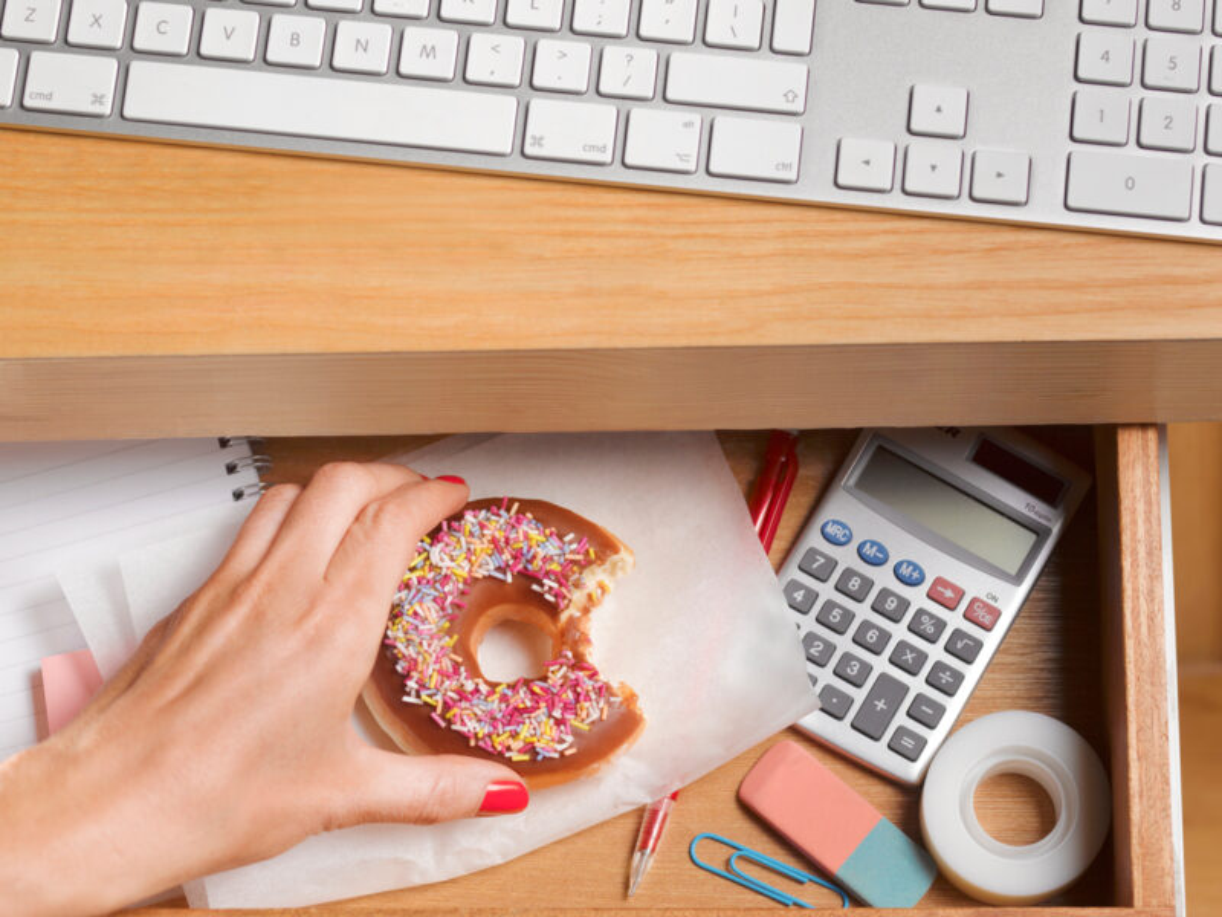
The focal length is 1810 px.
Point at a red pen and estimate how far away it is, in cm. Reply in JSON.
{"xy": [766, 526], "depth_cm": 58.8}
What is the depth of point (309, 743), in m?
0.513
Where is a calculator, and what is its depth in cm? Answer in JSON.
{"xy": [918, 580], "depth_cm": 57.8}
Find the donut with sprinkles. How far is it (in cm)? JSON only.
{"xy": [483, 598], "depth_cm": 58.5}
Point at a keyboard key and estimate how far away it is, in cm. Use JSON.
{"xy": [320, 107], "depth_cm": 46.9}
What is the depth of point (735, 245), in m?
0.467
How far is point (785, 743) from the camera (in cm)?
57.1
